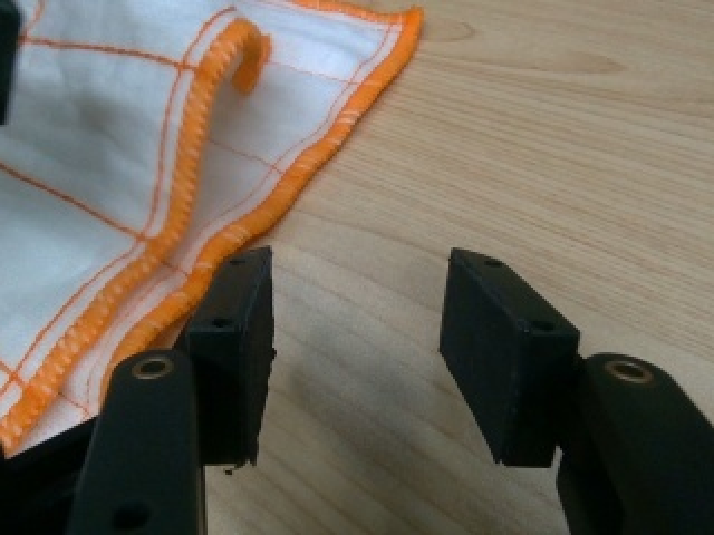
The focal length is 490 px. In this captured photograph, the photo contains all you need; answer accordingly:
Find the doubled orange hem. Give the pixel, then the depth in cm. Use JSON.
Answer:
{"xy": [161, 248], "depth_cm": 12.7}

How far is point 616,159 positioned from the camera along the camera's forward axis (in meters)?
0.149

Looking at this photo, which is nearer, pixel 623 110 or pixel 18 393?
pixel 18 393

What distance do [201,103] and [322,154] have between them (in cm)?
4.5

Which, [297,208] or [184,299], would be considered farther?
[297,208]

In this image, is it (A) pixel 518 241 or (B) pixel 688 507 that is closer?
(B) pixel 688 507

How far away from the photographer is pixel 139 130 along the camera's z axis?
128 mm

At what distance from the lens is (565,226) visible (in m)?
0.138

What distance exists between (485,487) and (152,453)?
0.250 feet

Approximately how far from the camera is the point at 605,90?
16.5 centimetres

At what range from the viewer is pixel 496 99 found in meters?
0.164

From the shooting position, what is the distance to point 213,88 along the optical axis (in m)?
0.116

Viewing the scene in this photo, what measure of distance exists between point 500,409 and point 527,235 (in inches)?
2.89

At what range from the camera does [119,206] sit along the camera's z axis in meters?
0.139

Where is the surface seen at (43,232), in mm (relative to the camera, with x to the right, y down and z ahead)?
(-96, -11, 139)

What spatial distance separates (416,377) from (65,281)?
10.1cm

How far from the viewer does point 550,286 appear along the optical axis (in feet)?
0.420

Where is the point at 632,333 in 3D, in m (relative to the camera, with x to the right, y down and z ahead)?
(0.065, 0.016, 0.121)
